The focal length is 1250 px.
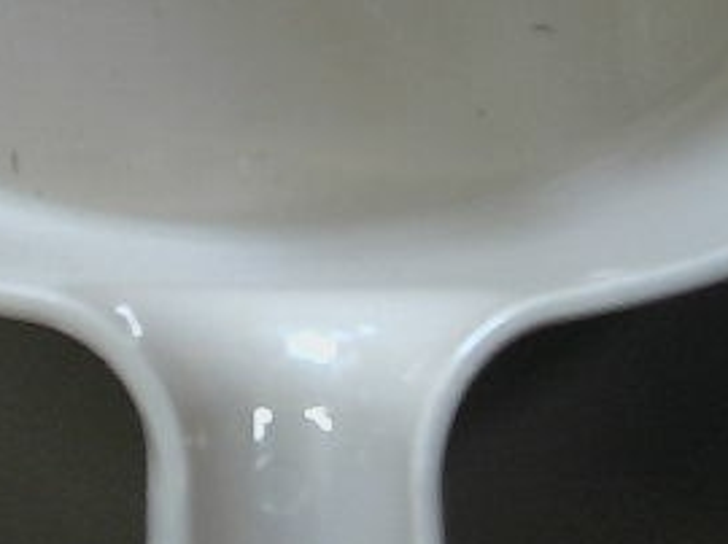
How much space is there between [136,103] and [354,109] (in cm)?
3.4

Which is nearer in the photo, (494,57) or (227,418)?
(227,418)

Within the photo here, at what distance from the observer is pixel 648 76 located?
20.5cm

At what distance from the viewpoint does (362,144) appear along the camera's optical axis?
0.197 m

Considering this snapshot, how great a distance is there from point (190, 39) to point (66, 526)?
80 millimetres

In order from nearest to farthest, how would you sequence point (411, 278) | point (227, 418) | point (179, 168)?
1. point (227, 418)
2. point (411, 278)
3. point (179, 168)

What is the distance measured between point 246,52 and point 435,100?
31mm

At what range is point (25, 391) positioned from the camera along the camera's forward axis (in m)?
0.197

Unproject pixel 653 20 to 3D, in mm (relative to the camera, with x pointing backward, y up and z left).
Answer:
(-204, 40, -46)

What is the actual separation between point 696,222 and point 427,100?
0.152 feet

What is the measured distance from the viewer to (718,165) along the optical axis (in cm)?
19.0

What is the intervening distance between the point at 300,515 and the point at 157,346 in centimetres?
2.3

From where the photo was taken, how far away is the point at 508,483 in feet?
0.684

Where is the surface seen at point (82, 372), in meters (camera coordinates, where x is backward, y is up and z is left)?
(-0.198, -0.016, 0.045)

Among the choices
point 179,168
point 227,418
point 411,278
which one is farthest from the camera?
point 179,168

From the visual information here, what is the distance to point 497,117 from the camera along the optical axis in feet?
0.659

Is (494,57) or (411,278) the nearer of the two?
(411,278)

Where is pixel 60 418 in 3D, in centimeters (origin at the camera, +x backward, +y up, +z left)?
(-19.8, -2.4, 4.8)

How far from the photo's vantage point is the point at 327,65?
196 millimetres

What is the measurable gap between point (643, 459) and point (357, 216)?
0.061 metres

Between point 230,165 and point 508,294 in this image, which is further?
point 230,165

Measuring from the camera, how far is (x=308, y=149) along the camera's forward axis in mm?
196

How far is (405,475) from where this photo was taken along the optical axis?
0.428ft
